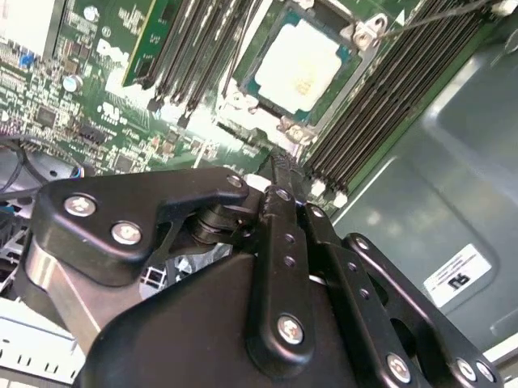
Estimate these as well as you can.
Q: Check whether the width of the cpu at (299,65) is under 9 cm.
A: Yes
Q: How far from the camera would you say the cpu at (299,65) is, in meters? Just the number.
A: 0.195
